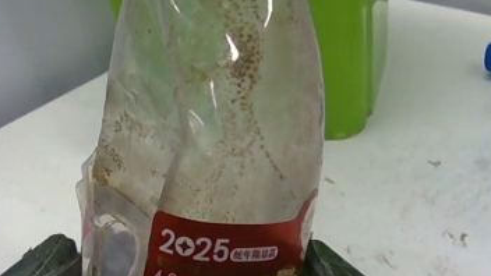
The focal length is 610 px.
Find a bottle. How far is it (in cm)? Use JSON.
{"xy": [204, 165], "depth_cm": 11.0}
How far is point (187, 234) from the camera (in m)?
0.110
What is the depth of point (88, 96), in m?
0.770
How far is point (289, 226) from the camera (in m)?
0.116
